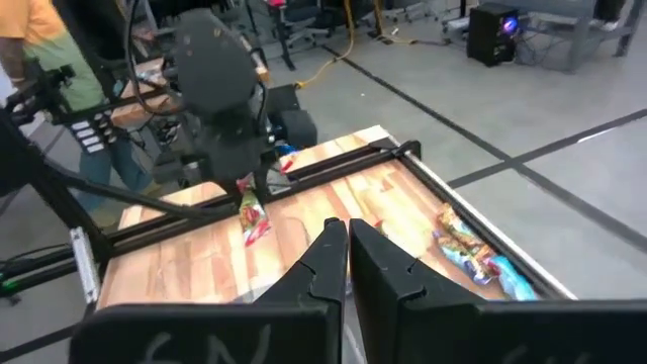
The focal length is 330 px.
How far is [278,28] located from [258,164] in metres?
4.715

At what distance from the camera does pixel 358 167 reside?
33.01 inches

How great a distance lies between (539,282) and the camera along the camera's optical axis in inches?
19.84

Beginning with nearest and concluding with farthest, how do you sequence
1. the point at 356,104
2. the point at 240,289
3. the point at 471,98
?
the point at 240,289
the point at 471,98
the point at 356,104

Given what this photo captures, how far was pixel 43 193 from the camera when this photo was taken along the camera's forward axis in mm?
615

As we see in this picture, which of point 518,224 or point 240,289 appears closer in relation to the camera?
point 240,289

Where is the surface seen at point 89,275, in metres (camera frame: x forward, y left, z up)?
(0.665, 0.472, -0.197)

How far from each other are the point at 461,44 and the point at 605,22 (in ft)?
4.561

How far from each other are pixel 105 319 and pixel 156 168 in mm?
350

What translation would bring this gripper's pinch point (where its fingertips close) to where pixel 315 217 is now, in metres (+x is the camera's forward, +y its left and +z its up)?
(0.621, 0.023, -0.068)

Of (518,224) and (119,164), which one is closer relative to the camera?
(518,224)

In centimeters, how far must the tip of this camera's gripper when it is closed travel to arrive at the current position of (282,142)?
28.6

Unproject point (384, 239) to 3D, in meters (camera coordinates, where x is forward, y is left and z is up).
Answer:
(0.089, -0.017, -0.016)

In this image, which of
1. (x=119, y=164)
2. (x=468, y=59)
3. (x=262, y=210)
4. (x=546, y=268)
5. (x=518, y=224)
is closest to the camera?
(x=262, y=210)

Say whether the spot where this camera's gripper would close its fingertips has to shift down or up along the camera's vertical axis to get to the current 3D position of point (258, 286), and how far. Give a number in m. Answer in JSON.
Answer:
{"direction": "down", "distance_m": 0.180}

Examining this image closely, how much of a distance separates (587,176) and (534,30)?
6.518ft

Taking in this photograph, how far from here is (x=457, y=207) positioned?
66.0 centimetres

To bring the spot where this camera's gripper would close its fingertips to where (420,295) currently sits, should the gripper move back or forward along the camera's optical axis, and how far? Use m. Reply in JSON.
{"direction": "back", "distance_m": 0.048}

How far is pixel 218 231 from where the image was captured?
29.70 inches

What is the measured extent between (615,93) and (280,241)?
120.64 inches

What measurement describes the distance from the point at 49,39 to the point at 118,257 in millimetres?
1445

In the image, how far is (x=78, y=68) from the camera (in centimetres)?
164.9

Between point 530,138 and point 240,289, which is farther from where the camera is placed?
point 530,138

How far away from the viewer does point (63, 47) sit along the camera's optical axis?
159.1cm

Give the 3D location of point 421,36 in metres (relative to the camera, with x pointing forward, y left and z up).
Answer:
(4.503, -1.365, 1.944)

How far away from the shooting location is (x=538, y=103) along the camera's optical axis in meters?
2.592

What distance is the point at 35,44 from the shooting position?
1559 millimetres
